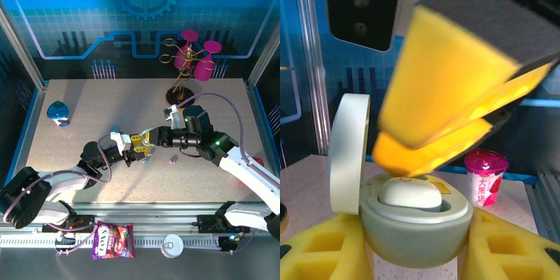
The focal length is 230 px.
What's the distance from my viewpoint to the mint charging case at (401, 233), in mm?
63 millimeters
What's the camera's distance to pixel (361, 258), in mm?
62 millimeters
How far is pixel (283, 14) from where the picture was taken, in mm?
646 millimeters
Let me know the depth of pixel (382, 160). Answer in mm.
91 millimeters
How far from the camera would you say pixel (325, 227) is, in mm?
69 millimeters
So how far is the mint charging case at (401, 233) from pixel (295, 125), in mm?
784 millimeters
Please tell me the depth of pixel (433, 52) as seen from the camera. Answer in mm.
63 millimeters
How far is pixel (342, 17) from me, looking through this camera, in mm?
132 millimeters
